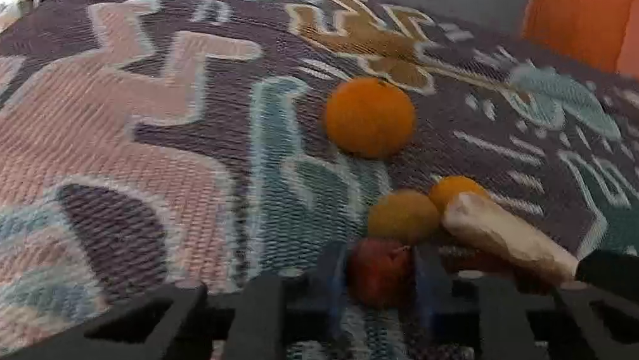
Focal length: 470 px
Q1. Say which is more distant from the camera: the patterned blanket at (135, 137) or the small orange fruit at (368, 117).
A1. Probably the small orange fruit.

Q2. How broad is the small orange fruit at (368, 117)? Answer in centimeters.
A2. About 4.4 cm across.

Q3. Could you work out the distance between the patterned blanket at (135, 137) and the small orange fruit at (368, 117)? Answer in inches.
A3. Roughly 4.2 in in a straight line.

